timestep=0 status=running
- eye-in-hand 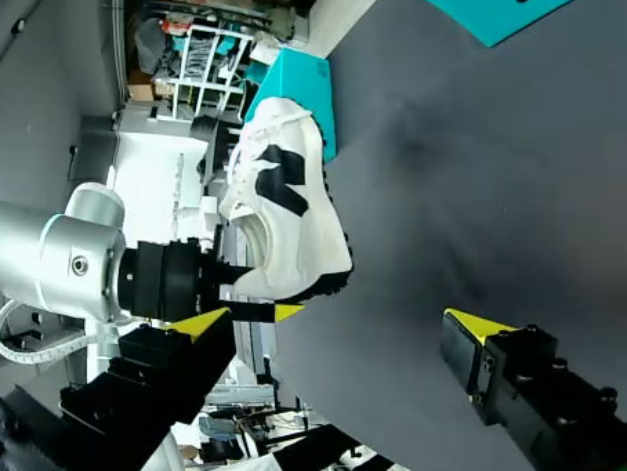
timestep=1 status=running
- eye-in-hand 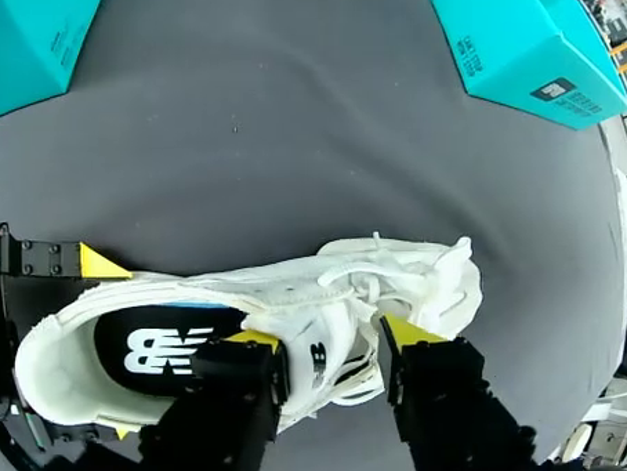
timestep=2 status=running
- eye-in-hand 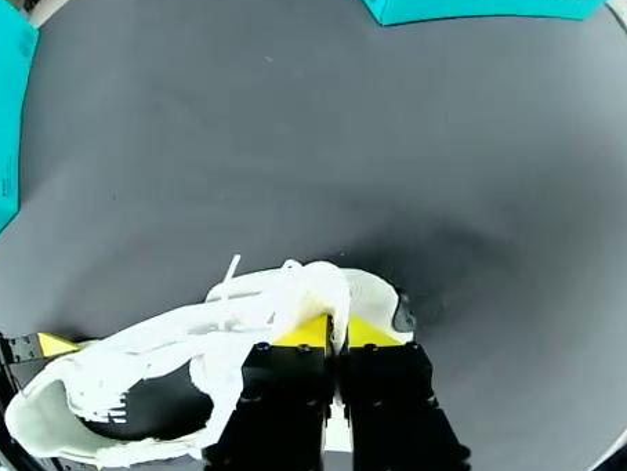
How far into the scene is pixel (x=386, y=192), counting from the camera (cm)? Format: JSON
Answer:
{"answer_cm": 18}
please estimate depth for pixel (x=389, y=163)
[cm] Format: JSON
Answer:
{"answer_cm": 18}
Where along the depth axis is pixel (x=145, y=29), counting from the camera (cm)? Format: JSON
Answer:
{"answer_cm": 19}
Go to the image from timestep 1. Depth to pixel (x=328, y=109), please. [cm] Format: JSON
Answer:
{"answer_cm": 22}
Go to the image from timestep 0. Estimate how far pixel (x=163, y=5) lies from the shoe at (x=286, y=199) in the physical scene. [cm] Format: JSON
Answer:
{"answer_cm": 342}
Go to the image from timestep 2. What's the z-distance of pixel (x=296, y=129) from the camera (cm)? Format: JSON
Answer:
{"answer_cm": 19}
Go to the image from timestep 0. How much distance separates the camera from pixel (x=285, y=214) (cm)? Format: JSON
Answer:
{"answer_cm": 30}
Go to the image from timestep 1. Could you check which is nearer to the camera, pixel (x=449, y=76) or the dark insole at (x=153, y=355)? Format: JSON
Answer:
{"answer": "dark insole at (x=153, y=355)"}
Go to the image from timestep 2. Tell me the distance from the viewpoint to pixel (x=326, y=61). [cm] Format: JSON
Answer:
{"answer_cm": 19}
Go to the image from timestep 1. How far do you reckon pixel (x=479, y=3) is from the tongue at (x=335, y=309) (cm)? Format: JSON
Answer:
{"answer_cm": 34}
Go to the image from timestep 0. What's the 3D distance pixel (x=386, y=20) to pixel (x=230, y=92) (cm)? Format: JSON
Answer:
{"answer_cm": 420}
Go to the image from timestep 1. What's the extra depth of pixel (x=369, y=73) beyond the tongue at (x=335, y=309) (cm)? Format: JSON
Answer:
{"answer_cm": 11}
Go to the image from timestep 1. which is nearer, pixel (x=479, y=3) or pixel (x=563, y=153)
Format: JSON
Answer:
{"answer": "pixel (x=479, y=3)"}
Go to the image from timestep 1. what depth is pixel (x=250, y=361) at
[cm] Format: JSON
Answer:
{"answer_cm": 9}
